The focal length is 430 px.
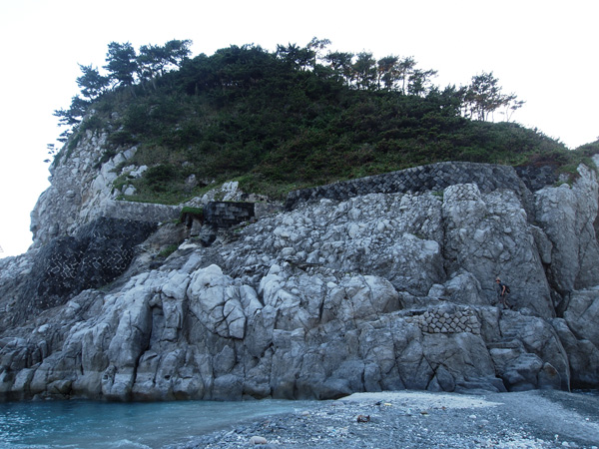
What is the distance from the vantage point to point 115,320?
14164 mm

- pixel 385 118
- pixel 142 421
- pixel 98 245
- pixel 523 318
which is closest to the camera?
pixel 142 421

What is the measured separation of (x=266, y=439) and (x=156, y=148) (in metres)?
29.8

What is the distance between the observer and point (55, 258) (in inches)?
784

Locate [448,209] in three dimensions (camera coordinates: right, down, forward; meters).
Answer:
(5.88, -0.61, 16.89)

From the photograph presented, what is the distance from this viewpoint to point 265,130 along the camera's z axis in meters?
34.3

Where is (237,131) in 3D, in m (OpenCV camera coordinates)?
(-5.17, -7.73, 35.50)

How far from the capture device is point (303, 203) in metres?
20.4

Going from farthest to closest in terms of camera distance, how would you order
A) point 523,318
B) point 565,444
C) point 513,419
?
point 523,318, point 513,419, point 565,444

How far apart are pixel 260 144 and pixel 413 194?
57.1 ft

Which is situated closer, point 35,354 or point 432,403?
point 432,403

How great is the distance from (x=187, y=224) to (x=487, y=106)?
86.1 ft

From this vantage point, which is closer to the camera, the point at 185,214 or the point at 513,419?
the point at 513,419

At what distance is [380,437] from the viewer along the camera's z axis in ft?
23.7

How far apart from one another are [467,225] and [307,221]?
652 centimetres

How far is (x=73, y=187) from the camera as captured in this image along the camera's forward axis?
35.0 meters

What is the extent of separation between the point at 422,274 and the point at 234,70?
1324 inches

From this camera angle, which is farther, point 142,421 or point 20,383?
point 20,383

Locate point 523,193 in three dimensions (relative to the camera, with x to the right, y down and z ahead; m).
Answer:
(9.53, -1.34, 18.22)

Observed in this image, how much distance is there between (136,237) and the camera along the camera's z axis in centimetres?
2180

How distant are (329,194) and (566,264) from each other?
9940 millimetres

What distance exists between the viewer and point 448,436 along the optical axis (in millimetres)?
7215

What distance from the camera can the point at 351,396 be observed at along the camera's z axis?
10.8m
